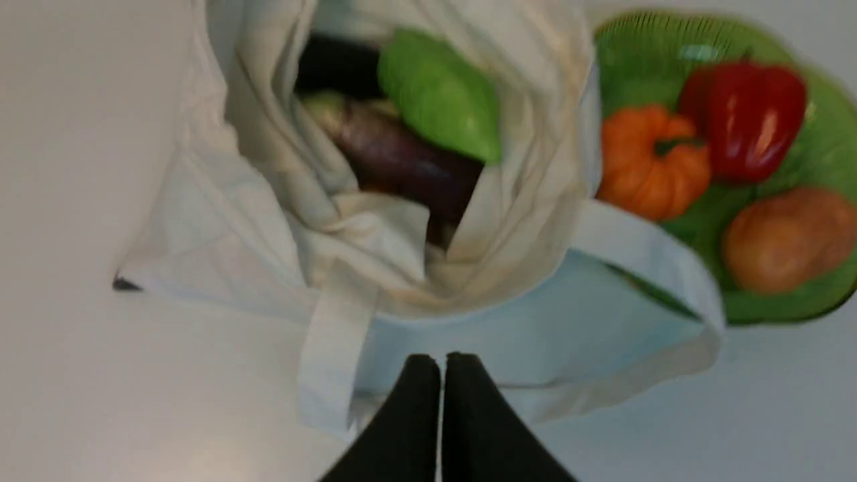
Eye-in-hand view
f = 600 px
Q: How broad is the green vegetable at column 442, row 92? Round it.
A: Just about 4 cm.
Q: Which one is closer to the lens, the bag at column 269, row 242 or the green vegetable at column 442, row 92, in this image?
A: The bag sits closer.
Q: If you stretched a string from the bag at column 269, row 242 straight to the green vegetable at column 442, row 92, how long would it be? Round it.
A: roughly 12 cm
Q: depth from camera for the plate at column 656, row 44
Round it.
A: Close to 46 cm.
